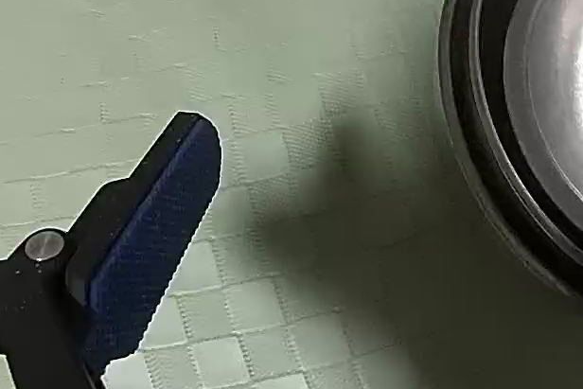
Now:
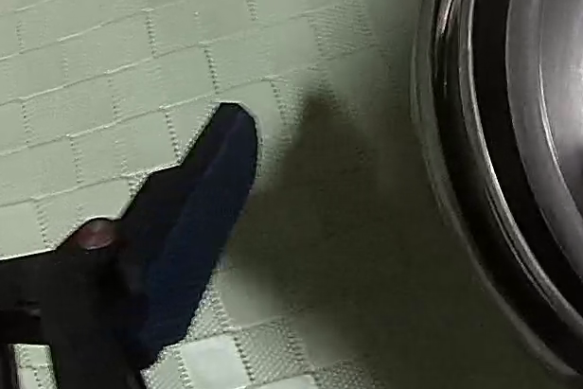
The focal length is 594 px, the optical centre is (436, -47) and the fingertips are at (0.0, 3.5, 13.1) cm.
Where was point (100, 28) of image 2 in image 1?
[169, 29]
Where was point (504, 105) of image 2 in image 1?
[506, 115]
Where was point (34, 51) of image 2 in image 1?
[110, 45]
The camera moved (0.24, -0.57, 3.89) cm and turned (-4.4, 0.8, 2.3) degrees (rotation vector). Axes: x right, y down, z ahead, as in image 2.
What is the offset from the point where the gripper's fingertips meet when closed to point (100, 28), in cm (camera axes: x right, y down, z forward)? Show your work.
In image 1: (169, 29)
Lens distortion: too large to triangulate
Depth by eye ≈ 14.4 cm
Right of the camera ≈ -9.3 cm
Down from the camera ≈ 2.1 cm
From the fingertips = (right, down, depth) - fingertips = (-9.3, 2.1, 14.4) - (0.0, 3.5, 13.1) = (-9.3, -1.4, 1.3) cm
Between the fingers? no
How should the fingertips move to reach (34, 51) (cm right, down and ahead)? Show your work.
In image 1: (110, 45)
Lens distortion: too large to triangulate
Depth by eye ≈ 13.6 cm
Right of the camera ≈ -11.2 cm
Down from the camera ≈ 2.7 cm
From the fingertips = (right, down, depth) - fingertips = (-11.2, 2.7, 13.6) - (0.0, 3.5, 13.1) = (-11.2, -0.8, 0.5) cm
Between the fingers? no
